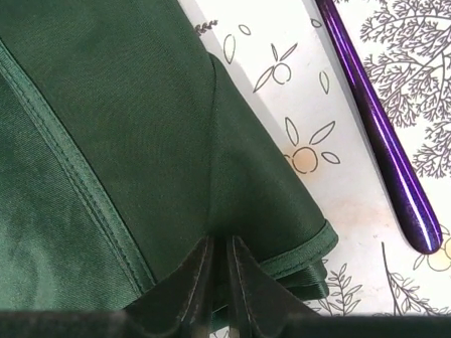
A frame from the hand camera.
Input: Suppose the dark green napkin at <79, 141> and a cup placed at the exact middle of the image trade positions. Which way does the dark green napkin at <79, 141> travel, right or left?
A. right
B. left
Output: A
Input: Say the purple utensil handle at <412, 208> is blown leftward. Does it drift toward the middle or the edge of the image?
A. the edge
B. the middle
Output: B
